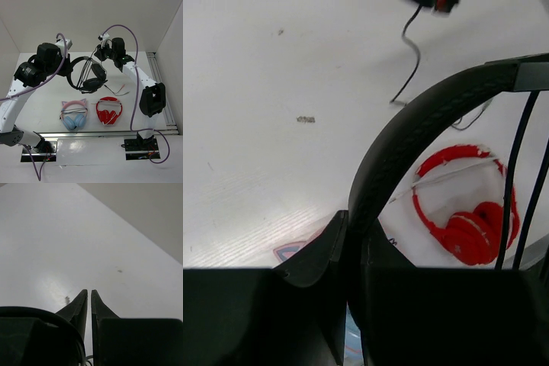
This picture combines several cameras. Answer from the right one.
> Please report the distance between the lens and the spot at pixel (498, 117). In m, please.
0.571 meters
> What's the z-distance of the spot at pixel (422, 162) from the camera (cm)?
53.9 centimeters
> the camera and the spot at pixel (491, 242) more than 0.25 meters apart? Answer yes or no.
Yes
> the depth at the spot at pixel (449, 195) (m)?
0.538 meters
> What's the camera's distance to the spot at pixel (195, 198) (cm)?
47.9 centimeters
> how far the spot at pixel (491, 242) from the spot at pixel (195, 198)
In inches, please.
18.5 inches
